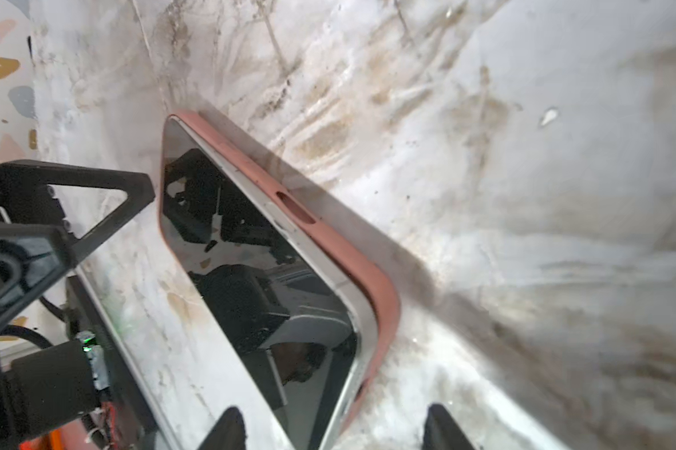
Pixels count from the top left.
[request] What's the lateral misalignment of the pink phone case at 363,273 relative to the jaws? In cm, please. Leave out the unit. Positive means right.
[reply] 1.0
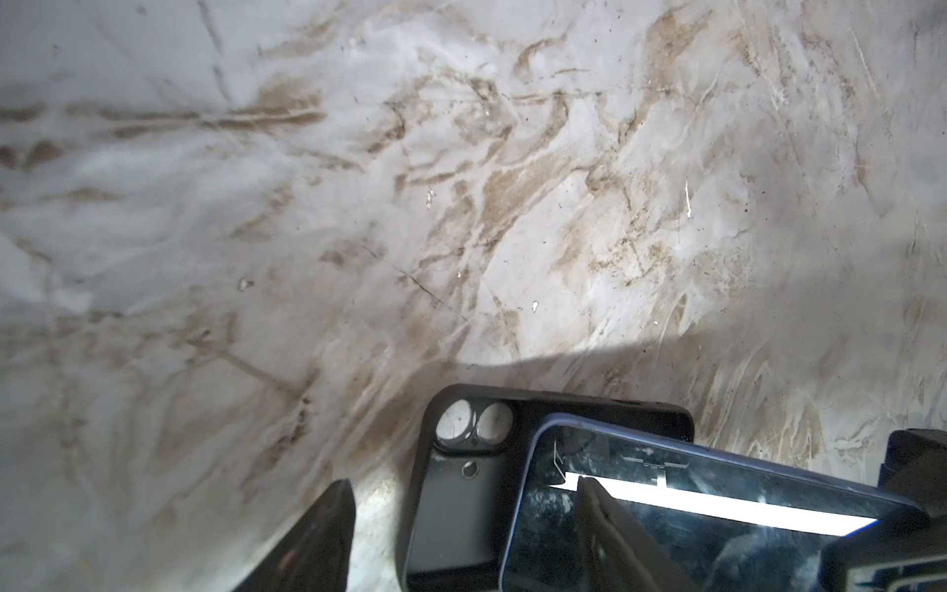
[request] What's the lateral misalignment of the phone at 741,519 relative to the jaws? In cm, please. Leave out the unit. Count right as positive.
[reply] 10.2
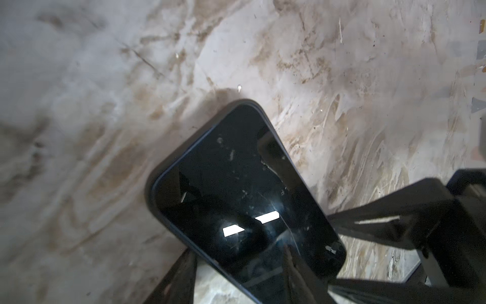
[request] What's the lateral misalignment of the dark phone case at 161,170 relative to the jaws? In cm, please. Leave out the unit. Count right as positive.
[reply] -3.5
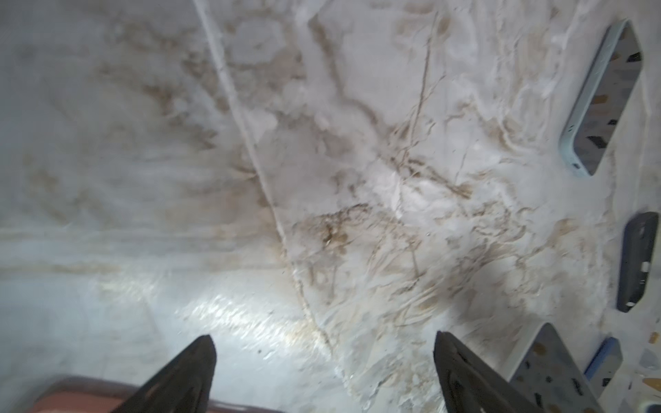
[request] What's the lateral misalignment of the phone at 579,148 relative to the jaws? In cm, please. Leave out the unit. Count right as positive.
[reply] 27.5
